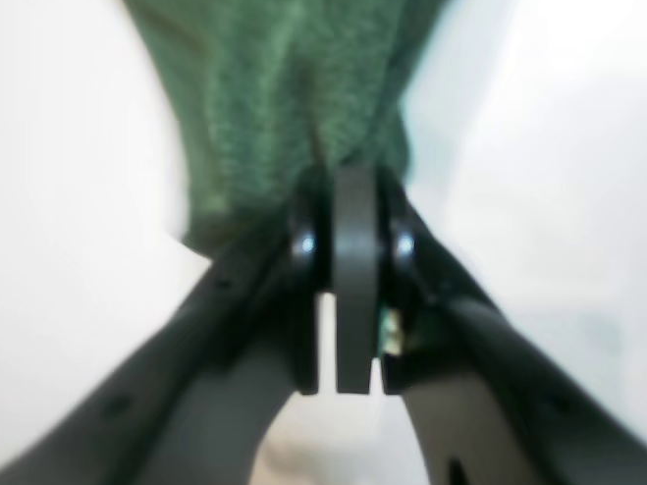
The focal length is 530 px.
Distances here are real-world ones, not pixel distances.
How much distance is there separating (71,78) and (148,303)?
100 mm

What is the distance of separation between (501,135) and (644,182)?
0.050 metres

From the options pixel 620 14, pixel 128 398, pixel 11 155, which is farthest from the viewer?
pixel 11 155

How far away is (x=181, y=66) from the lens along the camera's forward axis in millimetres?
214

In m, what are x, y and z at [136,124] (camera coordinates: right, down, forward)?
(-0.077, -0.049, 0.224)

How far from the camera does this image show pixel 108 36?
0.219m

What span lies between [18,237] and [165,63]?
104 millimetres

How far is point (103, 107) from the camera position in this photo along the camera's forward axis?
0.736 ft

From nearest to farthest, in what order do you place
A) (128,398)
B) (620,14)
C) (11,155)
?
(128,398)
(620,14)
(11,155)

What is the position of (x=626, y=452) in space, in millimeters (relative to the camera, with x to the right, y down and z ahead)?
(31, 22, 54)

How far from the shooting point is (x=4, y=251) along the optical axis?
24.6cm

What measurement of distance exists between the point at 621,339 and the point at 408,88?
118 mm

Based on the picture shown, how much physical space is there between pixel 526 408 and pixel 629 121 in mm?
152

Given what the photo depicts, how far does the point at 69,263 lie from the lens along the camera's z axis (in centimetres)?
24.1

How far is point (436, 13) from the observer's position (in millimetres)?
188

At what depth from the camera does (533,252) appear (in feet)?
0.621

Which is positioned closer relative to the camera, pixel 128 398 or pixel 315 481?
pixel 128 398

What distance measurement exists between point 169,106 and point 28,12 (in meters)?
0.071

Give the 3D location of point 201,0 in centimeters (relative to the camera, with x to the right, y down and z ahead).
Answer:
(-4.6, -9.3, 20.4)

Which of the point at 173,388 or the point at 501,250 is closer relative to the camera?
the point at 173,388

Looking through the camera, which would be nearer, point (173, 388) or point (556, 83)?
point (173, 388)

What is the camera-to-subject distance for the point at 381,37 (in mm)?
188

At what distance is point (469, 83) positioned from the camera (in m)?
0.188
